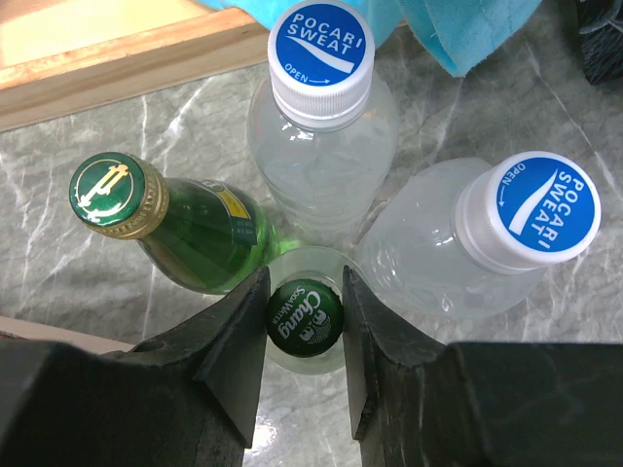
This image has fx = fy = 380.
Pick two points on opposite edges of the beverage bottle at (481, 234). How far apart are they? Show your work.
Actual size ≈ 5.8 cm
Edge pixels: (429, 168), (529, 293)
Size in pixels = √((529 - 429)² + (293 - 168)²) = 160 px
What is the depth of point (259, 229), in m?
0.217
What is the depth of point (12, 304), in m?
0.303
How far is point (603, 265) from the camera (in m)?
0.298
